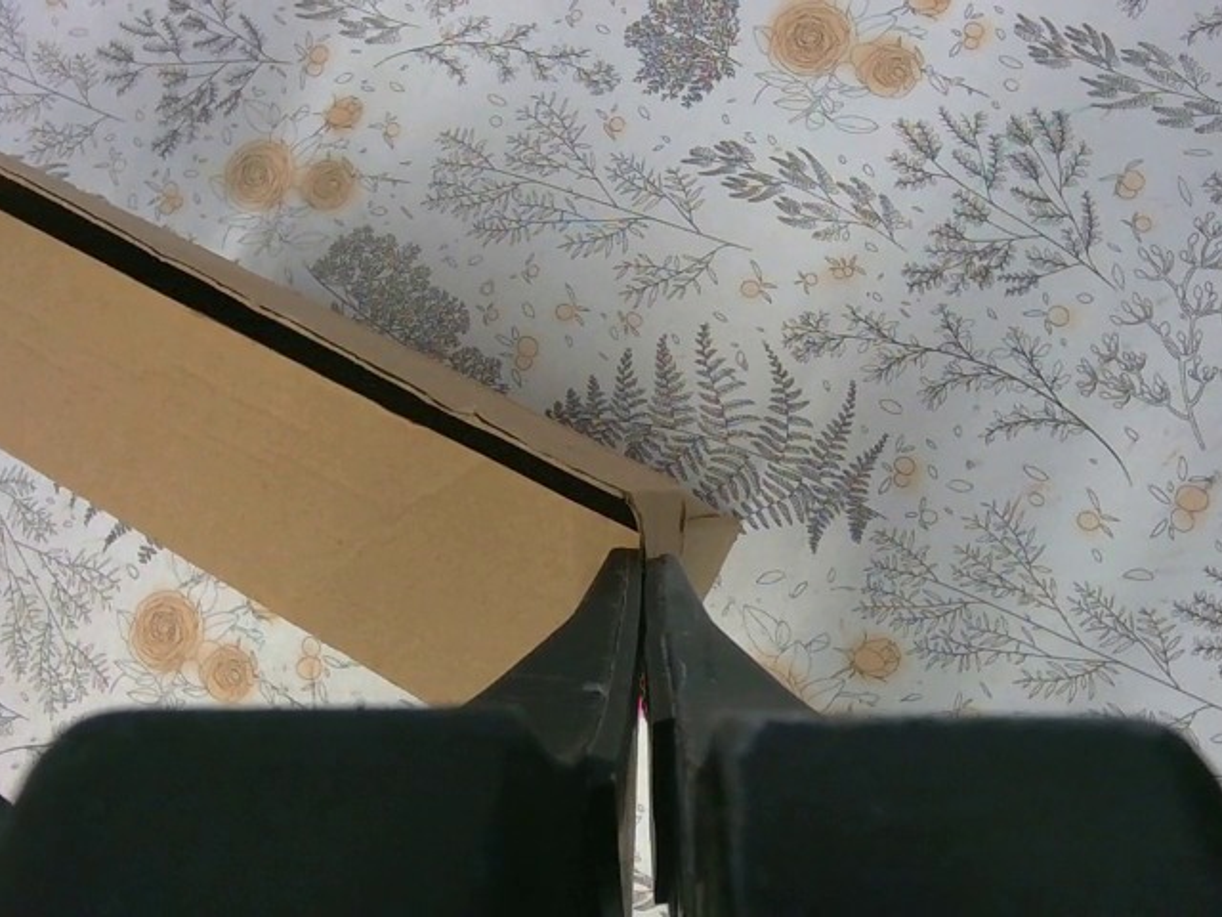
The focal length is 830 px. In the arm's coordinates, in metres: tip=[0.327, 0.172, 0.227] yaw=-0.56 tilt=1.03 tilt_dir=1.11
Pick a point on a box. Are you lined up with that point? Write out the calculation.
Box: at (407, 514)
Going straight down, the gripper lands at: (730, 582)
Gap right in the picture ≈ -0.063 m
Gap up in the picture ≈ 0.014 m
Picture right, in the arm's axes = (cos(yaw), sin(yaw)) = (cos(-0.56), sin(-0.56)) = (0.847, -0.531)
Picture up, in the arm's axes = (-sin(yaw), cos(yaw)) = (0.531, 0.847)
Move = gap right × picture right + gap up × picture up = -0.063 × (0.847, -0.531) + 0.014 × (0.531, 0.847) = (-0.046, 0.045) m
Goal = tip + move = (0.327, 0.172) + (-0.046, 0.045) = (0.281, 0.217) m
Length of the move = √((-0.046)² + 0.045²) = 0.064 m
Lined up (within 0.02 m)? 0.064 ≥ 0.02, so no
